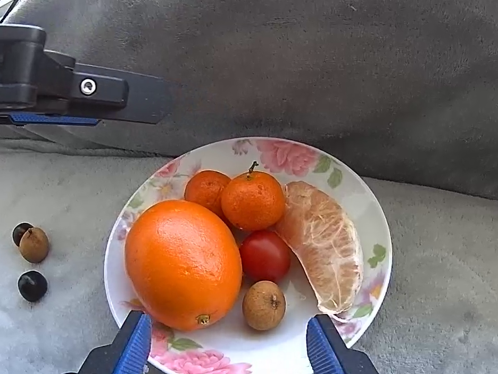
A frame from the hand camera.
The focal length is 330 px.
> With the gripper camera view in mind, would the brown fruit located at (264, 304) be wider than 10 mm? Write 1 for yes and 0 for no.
1
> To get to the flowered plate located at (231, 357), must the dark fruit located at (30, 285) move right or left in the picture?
Right
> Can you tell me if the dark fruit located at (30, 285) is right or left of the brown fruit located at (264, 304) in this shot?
Left
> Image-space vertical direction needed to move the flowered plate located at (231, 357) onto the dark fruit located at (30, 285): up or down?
Up
